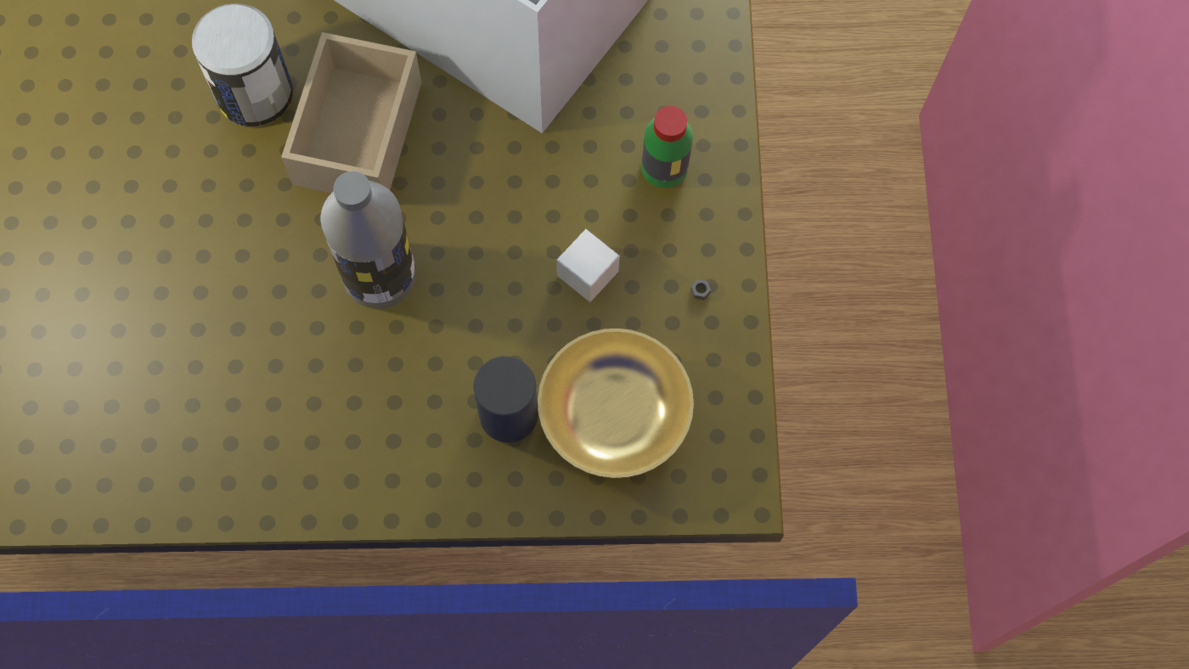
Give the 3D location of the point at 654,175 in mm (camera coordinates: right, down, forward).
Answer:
(56, -150, 1444)

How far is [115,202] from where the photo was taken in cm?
145.0

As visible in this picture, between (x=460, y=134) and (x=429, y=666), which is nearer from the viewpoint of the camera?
(x=429, y=666)

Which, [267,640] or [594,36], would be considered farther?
[594,36]

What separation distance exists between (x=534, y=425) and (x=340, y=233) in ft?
0.816

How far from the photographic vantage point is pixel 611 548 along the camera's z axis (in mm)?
2070

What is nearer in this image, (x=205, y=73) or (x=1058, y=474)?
(x=205, y=73)

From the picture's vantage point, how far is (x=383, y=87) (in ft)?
4.895

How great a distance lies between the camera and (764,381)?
4.592 feet

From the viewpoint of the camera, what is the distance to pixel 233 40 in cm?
138.6

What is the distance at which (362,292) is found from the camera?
138.2cm

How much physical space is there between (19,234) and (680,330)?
2.055ft

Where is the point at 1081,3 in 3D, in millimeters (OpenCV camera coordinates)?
(501, -340, 1573)

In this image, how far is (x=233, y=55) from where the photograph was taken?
1380mm

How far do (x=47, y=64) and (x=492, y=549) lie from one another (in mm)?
889

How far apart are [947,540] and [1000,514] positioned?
0.640ft

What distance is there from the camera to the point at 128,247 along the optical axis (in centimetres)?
143.5
